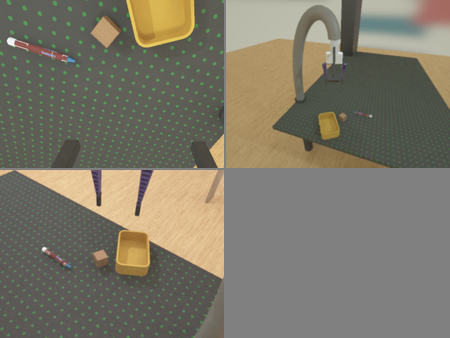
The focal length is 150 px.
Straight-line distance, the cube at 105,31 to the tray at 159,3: 11.4 centimetres.
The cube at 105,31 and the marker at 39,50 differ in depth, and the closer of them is the cube.
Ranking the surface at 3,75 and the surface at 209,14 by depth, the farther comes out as the surface at 3,75.
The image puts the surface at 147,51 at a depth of 33.2 centimetres.
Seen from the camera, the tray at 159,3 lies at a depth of 28.9 centimetres.
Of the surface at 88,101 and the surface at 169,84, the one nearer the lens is the surface at 169,84.
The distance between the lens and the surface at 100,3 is 31.3 centimetres.
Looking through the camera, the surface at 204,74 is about 33.0 centimetres away.
